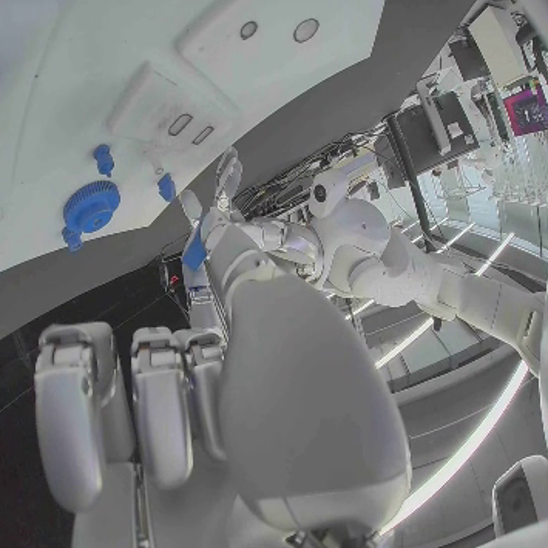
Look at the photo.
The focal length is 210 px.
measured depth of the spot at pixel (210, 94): 5.9 in.
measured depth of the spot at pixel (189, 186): 12.2 in.
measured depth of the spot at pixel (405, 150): 17.9 in.
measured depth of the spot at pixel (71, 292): 12.1 in.
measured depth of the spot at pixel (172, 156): 8.0 in.
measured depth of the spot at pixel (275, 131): 12.1 in.
